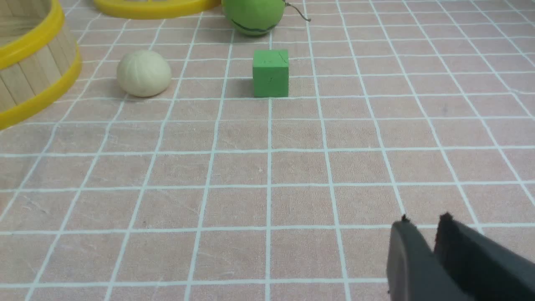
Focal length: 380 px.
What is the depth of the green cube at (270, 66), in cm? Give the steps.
Actual span ≈ 4.6 cm
Endpoints: (270, 50), (270, 96)
Span in pixels = 96 - 50 = 46 px
Depth = focal length * actual span / span in pixels = 380 * 4.6 / 46 = 38.0 cm
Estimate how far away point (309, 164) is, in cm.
30.8
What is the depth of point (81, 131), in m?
0.344
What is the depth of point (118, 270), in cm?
24.2
